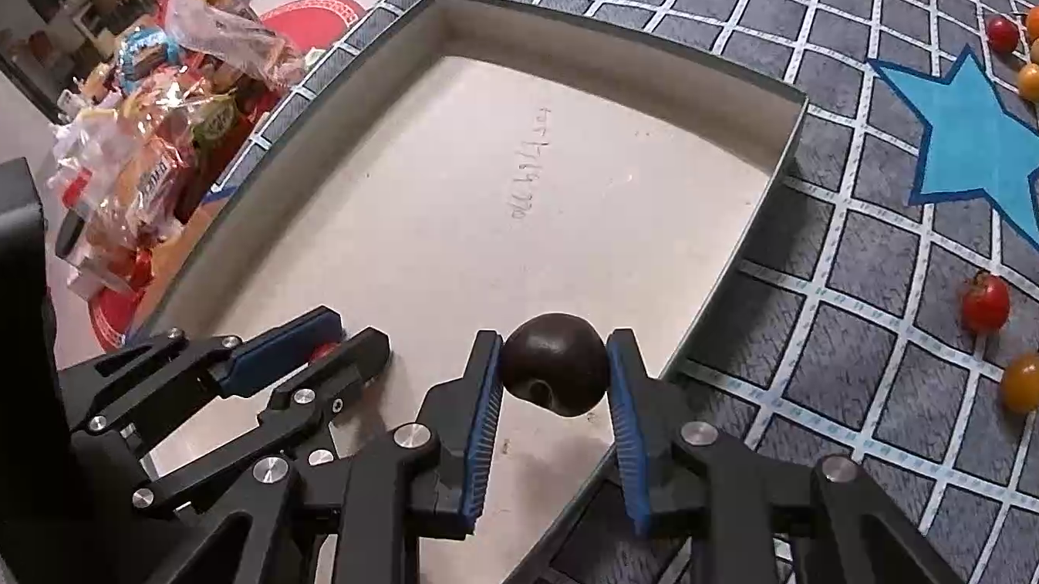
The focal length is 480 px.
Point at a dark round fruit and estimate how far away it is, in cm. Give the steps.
Pixel: (552, 362)
Edges: (539, 405), (576, 316)
Apparent span = √((576 − 539)² + (405 − 316)²) = 96 px
True span ≈ 2.3 cm
Depth = focal length × true span / apparent span = 480 × 2.3 / 96 = 11.5 cm
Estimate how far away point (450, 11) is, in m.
0.246
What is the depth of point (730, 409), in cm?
13.8
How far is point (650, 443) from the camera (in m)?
0.074
